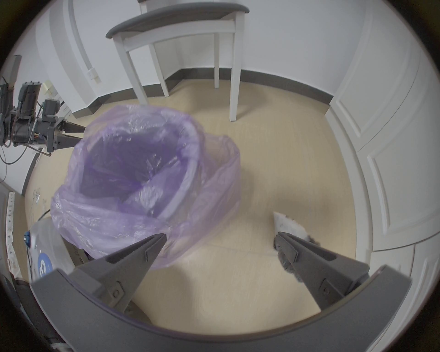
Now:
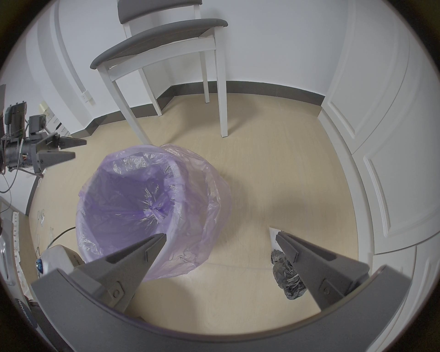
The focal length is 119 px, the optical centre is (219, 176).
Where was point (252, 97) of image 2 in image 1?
[261, 87]
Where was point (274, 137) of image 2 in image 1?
[281, 127]
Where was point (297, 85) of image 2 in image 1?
[307, 81]
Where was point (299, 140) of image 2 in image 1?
[305, 133]
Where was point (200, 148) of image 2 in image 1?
[207, 130]
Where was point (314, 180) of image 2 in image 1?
[318, 172]
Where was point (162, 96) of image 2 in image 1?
[170, 78]
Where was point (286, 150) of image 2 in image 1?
[292, 140]
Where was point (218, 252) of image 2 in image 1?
[220, 234]
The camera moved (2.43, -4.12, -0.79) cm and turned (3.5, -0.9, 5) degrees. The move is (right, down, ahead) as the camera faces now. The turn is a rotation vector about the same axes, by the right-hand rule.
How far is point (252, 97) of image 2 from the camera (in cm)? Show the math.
Match in image 1: (261, 87)
Lens distortion: too large to triangulate
Depth by eye ≈ 71.8 cm
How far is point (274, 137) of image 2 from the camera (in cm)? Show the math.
Match in image 1: (281, 127)
Lens distortion: too large to triangulate
Depth by eye ≈ 51.0 cm
